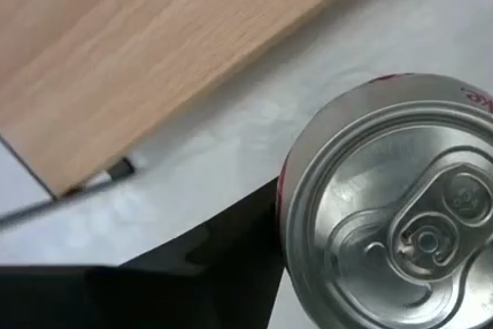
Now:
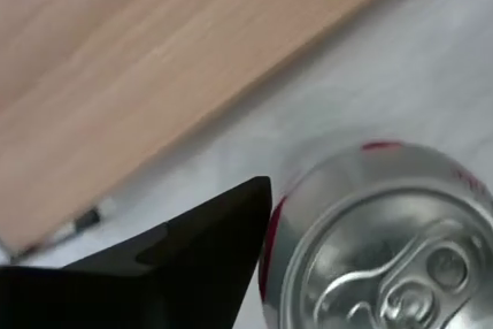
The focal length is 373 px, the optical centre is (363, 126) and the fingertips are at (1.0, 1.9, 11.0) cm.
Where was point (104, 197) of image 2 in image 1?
[132, 151]
